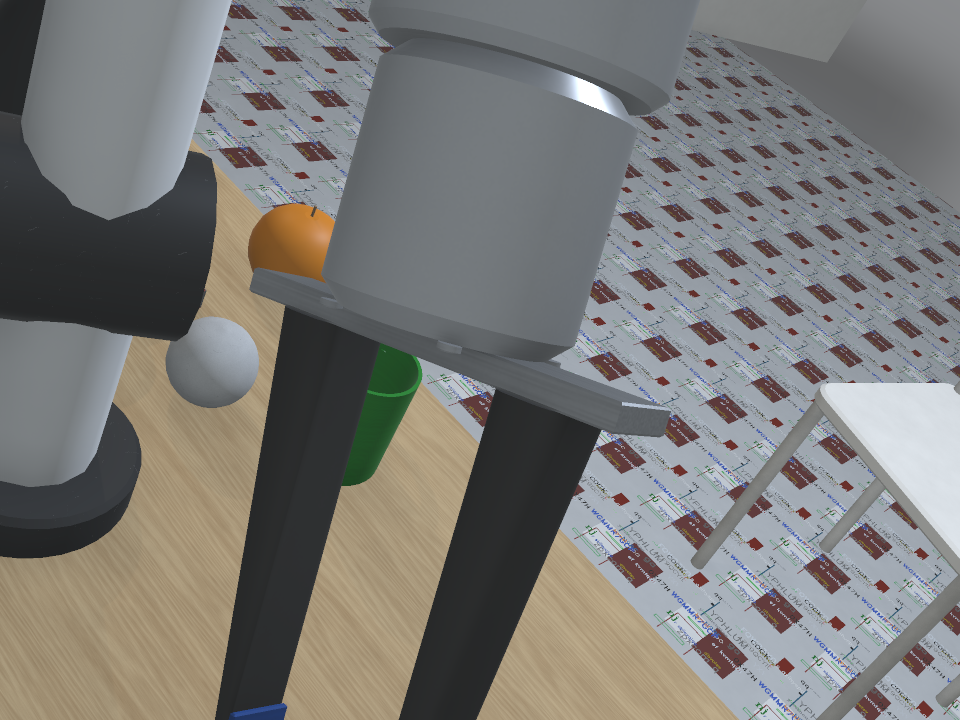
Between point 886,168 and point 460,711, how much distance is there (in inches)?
188.45

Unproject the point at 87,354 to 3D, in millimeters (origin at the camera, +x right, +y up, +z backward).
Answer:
(-218, 3, -650)

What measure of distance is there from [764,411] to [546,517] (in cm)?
267.0

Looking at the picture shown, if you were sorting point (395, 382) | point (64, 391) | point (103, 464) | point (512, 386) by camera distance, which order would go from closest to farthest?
point (512, 386) < point (64, 391) < point (103, 464) < point (395, 382)

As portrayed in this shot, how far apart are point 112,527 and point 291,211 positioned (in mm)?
337

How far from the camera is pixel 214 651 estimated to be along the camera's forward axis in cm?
71.0

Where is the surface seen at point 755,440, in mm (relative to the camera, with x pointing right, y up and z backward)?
(634, -185, -2694)

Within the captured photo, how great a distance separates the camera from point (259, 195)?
2.618 meters

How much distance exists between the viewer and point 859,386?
2072 millimetres

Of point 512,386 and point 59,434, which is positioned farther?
point 59,434

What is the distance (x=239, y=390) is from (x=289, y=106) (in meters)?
2.276

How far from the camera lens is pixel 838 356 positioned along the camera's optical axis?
3.203 m

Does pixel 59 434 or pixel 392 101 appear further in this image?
pixel 59 434

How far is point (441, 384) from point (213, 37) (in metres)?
1.805

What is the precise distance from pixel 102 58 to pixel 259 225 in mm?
432

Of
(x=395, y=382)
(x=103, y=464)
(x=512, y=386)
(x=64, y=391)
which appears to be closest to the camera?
(x=512, y=386)

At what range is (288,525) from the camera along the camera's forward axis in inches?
10.37

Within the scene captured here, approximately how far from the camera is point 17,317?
0.620m

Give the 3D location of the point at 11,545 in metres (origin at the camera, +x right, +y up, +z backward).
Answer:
(-0.276, -0.109, -0.690)

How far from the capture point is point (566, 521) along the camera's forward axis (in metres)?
2.198

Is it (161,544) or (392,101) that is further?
(161,544)

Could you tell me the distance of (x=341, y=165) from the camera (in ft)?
9.429

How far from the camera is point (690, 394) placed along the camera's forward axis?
2.731 m
